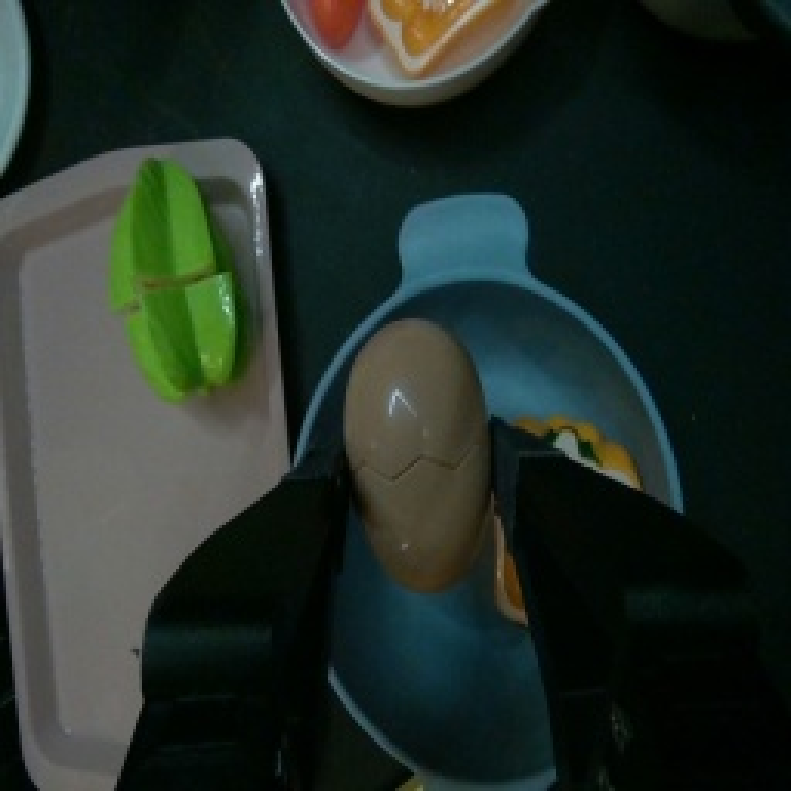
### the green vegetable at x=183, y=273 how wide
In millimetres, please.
Around 41 millimetres

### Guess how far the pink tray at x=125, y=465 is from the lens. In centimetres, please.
Around 22.6 centimetres

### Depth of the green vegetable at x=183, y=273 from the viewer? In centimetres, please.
Around 18.2 centimetres

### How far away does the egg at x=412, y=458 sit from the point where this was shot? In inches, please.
Around 4.5 inches

